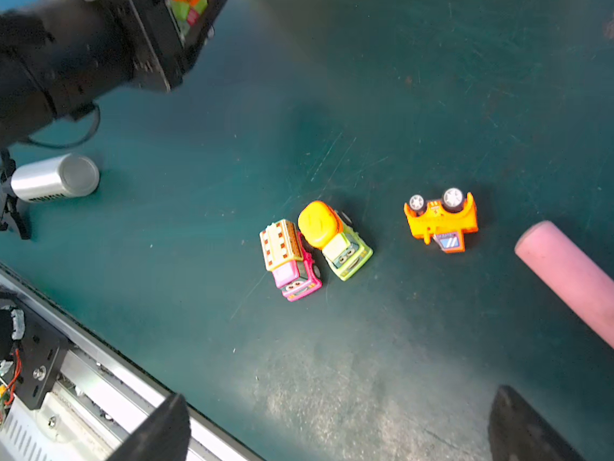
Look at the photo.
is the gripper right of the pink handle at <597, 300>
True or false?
false

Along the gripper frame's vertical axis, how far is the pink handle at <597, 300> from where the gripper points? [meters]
0.034 m down

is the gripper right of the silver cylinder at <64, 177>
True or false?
true

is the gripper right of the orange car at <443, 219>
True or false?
false

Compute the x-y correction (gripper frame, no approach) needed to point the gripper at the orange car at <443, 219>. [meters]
0.073 m right / 0.022 m down

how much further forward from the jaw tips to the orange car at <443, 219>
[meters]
0.134 m

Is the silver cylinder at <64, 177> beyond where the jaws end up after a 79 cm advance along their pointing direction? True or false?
false

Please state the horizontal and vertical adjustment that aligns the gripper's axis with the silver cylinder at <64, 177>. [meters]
0.297 m left / 0.071 m down

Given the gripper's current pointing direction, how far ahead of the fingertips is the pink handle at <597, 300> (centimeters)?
7.8 cm

